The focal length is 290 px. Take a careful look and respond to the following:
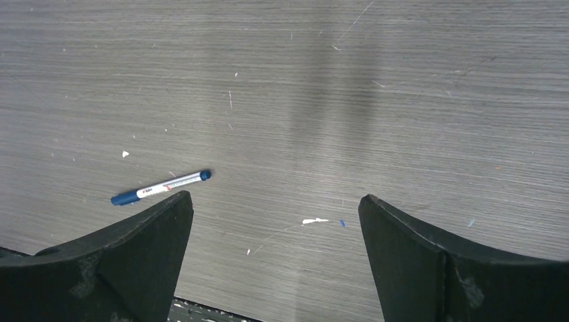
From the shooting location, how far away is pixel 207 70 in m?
0.284

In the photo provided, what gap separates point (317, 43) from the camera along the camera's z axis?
250 millimetres

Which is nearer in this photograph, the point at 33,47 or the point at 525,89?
the point at 525,89

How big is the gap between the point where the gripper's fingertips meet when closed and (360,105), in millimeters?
147

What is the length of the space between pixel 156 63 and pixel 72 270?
277mm

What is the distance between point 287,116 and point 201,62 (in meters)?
0.100

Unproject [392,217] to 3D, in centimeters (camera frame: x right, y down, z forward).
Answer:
(4.1, 1.9, 10.6)

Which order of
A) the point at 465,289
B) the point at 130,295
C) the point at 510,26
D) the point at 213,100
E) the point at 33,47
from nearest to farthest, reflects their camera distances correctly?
the point at 465,289
the point at 130,295
the point at 510,26
the point at 213,100
the point at 33,47

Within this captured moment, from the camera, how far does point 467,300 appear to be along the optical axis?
64 millimetres

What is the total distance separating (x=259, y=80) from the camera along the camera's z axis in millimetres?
273

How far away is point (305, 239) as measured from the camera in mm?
309

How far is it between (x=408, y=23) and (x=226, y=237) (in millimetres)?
278

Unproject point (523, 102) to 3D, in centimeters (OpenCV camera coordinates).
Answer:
(18.8, -4.9, 22.3)

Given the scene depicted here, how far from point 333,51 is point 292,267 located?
0.749 ft

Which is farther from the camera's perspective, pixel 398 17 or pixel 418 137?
pixel 418 137

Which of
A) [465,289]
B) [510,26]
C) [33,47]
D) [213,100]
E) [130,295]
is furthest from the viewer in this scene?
[33,47]

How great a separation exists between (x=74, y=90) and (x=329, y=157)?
301mm

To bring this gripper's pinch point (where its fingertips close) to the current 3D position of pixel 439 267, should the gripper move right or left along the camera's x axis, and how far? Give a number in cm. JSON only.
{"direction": "right", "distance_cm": 4.4}

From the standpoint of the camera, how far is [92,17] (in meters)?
0.300

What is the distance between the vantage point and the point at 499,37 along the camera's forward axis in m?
0.215

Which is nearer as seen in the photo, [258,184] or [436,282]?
[436,282]

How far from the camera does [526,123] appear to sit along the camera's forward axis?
8.91 inches

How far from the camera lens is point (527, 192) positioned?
0.788 ft

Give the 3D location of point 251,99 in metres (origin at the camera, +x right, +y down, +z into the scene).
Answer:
(-0.029, -0.063, 0.281)

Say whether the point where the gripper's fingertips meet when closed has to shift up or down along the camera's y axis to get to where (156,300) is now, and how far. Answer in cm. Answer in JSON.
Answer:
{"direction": "down", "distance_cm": 3.3}

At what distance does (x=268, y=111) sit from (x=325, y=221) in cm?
12.5

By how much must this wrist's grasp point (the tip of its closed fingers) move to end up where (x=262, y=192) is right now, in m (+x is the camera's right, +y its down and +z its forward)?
(-0.017, 0.012, 0.158)
